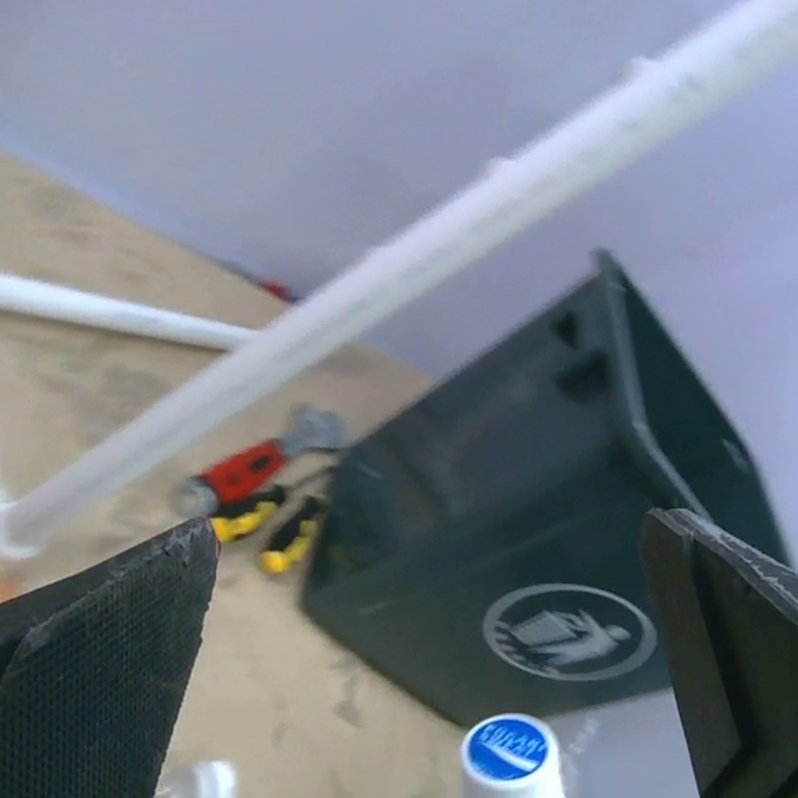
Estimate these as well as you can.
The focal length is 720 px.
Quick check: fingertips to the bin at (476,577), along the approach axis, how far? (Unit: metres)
0.182 metres
